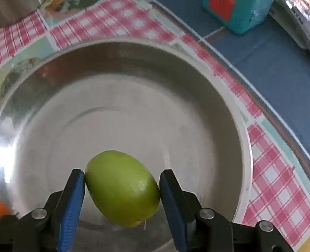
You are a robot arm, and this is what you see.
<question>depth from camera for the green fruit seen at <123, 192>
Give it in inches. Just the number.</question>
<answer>4.3</answer>
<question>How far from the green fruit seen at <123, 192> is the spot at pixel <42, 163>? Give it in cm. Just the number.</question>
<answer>11.0</answer>
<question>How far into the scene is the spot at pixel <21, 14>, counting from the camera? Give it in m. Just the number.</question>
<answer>0.252</answer>
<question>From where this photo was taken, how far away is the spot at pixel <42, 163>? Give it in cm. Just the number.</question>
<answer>17.3</answer>
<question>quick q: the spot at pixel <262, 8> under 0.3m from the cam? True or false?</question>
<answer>true</answer>
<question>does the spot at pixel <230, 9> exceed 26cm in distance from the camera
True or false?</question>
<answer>false</answer>
